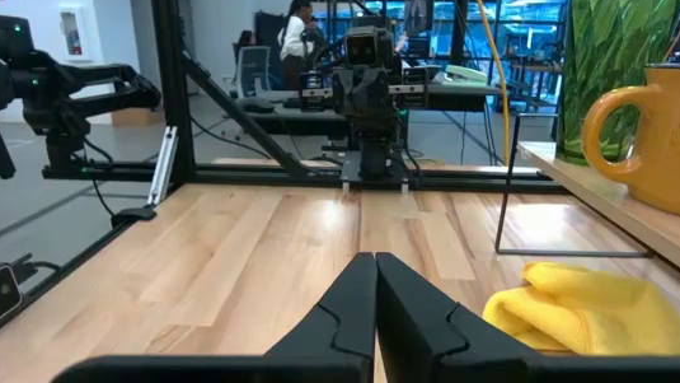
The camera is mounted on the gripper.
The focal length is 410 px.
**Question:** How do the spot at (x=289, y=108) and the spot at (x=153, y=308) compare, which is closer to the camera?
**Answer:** the spot at (x=153, y=308)

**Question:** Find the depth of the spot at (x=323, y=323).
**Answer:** 0.067m

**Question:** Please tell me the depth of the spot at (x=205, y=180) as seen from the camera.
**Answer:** 0.777m

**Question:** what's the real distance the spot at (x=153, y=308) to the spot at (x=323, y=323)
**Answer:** 0.402m

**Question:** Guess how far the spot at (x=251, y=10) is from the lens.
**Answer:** 5.089m

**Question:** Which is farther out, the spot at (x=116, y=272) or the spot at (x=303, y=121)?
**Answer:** the spot at (x=303, y=121)

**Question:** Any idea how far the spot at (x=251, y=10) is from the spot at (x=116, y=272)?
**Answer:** 5.229m

